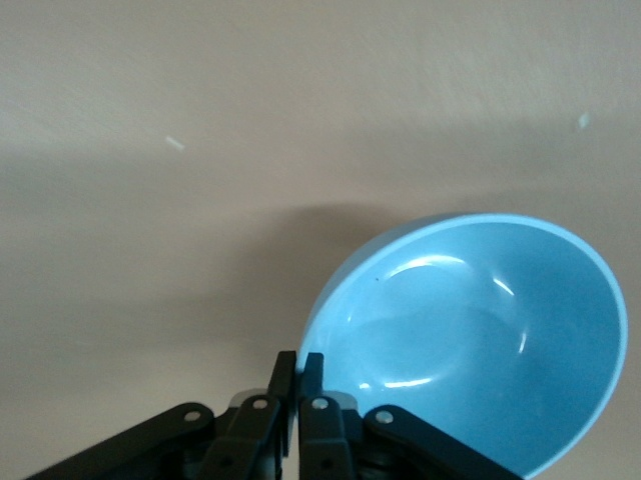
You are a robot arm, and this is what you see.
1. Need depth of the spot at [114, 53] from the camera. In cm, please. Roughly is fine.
It's 19 cm away.
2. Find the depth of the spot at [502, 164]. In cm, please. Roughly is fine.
Close to 22 cm.
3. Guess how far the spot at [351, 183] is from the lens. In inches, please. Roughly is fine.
I'd say 9 in.
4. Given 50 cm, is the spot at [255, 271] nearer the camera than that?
yep
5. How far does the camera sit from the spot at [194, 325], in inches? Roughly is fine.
Its depth is about 9 in.
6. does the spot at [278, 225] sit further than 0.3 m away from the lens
nope
